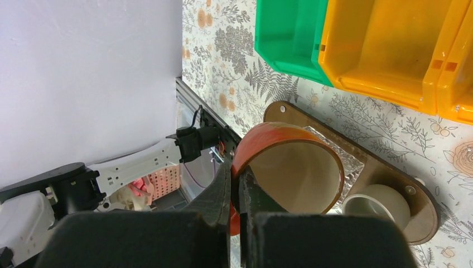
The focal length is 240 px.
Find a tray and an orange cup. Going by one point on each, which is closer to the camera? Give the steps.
Tray: pixel (380, 173), depth ≈ 31.3 cm
Orange cup: pixel (296, 166), depth ≈ 16.9 cm
Comparison: 16.9 < 31.3
Answer: orange cup
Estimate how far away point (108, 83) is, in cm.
74.7
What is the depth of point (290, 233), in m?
0.032
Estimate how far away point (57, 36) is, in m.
0.609
